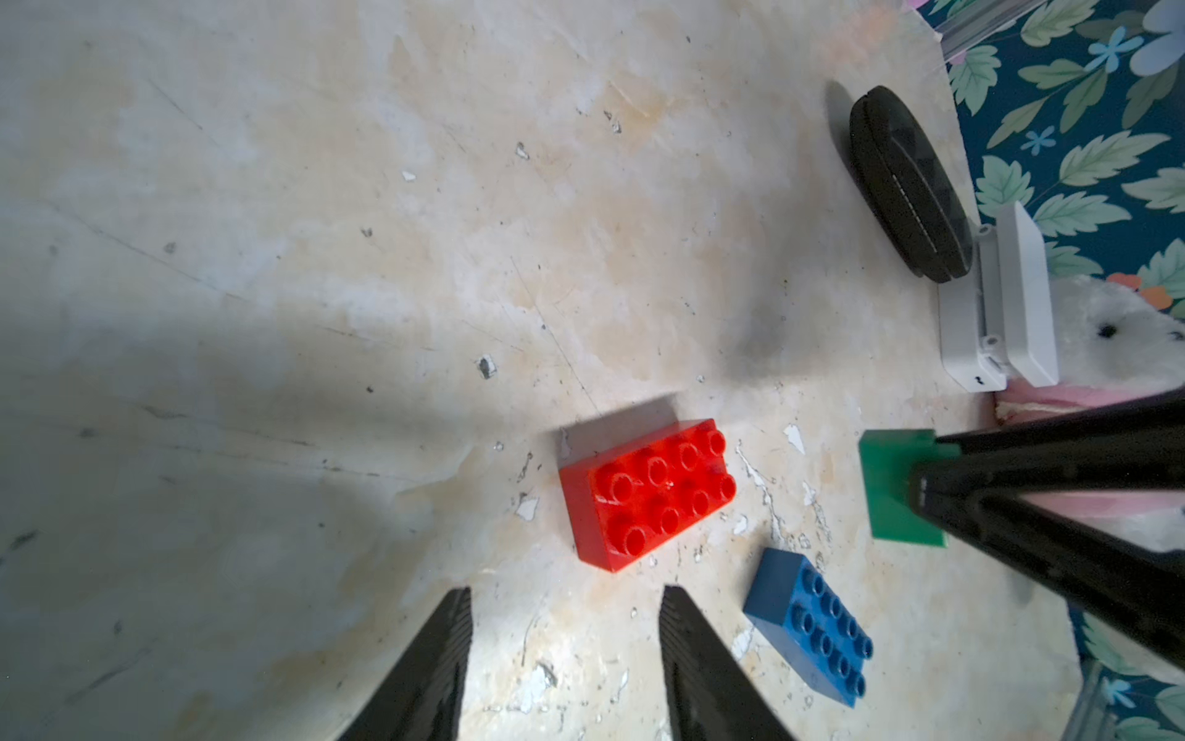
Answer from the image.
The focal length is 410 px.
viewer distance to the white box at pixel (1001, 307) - 35.1 centimetres
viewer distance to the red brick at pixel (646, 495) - 13.9 centimetres
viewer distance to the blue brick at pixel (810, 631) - 17.1 centimetres
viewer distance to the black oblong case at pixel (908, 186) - 30.2 centimetres
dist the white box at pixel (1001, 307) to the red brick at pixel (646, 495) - 41.0 centimetres
